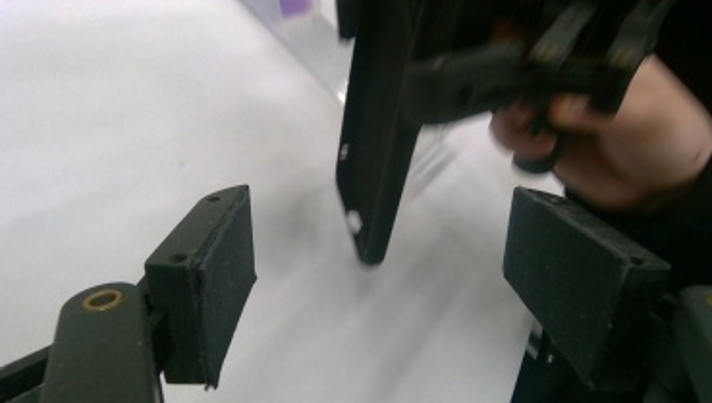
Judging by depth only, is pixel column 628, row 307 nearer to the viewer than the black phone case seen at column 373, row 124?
Yes.

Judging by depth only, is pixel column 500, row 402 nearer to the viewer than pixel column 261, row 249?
No.

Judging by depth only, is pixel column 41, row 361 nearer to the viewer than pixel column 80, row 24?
Yes.

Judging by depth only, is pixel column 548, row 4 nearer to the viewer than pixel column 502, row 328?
Yes.

